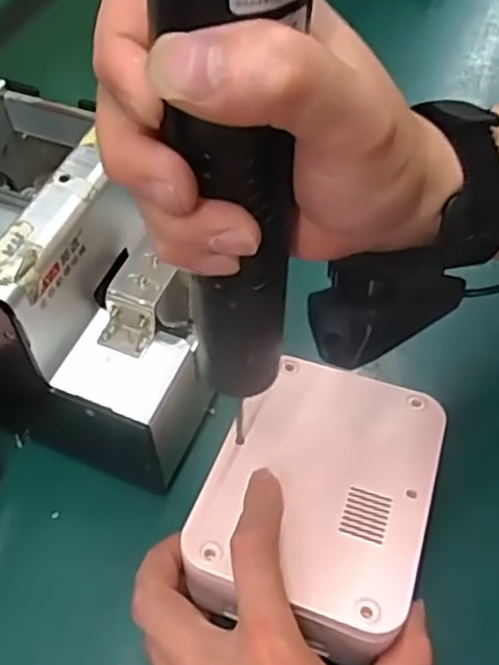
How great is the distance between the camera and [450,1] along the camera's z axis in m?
0.664

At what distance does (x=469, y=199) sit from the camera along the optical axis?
9.35 inches

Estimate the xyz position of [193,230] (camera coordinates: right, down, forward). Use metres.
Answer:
(-0.017, -0.030, 0.201)

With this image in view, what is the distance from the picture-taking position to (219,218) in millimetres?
200

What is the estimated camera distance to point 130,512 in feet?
1.224

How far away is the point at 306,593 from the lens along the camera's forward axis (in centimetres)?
28.9

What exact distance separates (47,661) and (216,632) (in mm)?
107

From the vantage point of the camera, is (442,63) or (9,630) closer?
(9,630)

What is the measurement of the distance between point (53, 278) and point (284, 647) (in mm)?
175

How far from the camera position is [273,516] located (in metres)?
0.294

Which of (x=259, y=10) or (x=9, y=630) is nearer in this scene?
(x=259, y=10)

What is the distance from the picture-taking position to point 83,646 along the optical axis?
1.109 ft

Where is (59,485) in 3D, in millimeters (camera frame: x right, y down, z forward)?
(-105, 83, 381)

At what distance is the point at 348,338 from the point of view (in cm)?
27.1

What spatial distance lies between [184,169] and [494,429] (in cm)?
30.3

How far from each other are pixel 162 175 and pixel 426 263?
11.7 centimetres

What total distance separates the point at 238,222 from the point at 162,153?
30mm

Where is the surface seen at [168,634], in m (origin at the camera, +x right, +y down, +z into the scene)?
(-0.032, 0.117, 0.277)

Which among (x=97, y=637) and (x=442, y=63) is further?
(x=442, y=63)

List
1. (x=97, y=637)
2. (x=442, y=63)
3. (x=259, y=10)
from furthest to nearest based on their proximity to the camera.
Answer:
(x=442, y=63), (x=97, y=637), (x=259, y=10)

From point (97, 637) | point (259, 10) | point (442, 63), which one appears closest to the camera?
point (259, 10)

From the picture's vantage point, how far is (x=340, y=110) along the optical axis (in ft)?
0.551

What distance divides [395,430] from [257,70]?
23.1 cm
